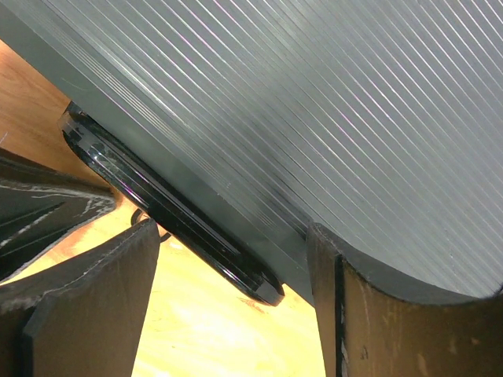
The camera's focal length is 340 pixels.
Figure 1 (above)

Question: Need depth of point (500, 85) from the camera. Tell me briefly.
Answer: Depth: 6.3 inches.

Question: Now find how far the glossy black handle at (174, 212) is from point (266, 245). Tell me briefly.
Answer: Approximately 1.7 inches.

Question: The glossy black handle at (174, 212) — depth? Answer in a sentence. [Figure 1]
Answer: The camera is 5.6 inches from the glossy black handle at (174, 212).

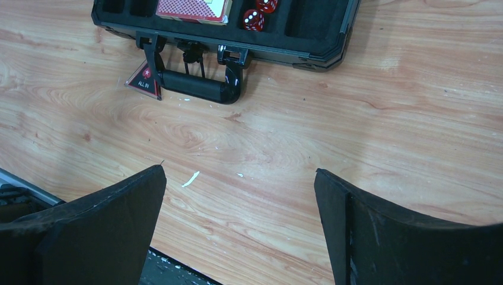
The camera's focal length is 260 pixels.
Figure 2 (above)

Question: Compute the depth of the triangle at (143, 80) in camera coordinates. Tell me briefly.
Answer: 14.3 inches, roughly.

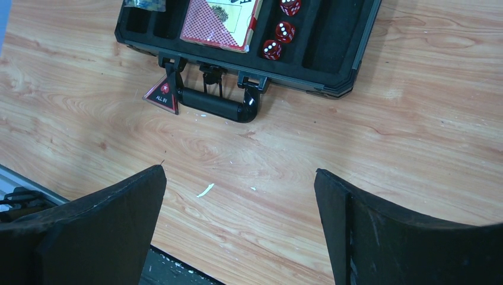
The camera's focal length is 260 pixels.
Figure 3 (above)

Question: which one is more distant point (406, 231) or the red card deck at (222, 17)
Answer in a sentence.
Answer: I'd go with the red card deck at (222, 17).

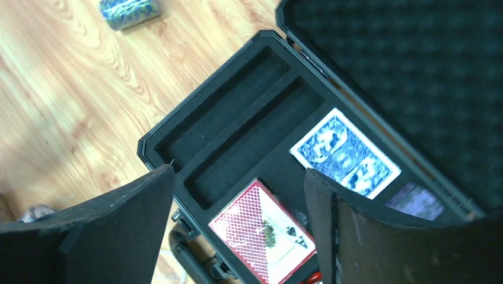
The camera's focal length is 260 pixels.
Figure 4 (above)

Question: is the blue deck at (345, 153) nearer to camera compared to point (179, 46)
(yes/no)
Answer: Yes.

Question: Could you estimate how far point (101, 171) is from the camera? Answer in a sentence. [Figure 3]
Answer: The camera is 16.9 inches from point (101, 171).

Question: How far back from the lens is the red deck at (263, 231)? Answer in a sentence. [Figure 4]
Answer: I'd say 9.7 inches.

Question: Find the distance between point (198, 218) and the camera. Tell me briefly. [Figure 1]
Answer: 5.8 inches.

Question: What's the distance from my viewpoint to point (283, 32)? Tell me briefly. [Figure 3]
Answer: 11.1 inches.

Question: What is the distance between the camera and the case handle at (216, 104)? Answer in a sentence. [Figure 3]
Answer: It's roughly 13.0 inches from the lens.

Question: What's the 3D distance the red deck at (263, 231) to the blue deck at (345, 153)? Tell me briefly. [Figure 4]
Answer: Estimated: 4.3 inches.

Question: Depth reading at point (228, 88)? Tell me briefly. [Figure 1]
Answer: Depth: 5.4 inches.

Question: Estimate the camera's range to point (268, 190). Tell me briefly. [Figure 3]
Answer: Close to 12.9 inches.

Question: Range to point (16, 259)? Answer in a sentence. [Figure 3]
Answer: It's about 2.2 inches away.

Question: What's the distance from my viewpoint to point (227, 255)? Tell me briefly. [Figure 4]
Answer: Maybe 10.2 inches.

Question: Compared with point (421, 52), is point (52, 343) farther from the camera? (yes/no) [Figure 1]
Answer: No.

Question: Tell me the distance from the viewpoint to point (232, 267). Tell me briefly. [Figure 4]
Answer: Around 10.1 inches.

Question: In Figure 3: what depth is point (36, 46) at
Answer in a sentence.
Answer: That's 19.8 inches.

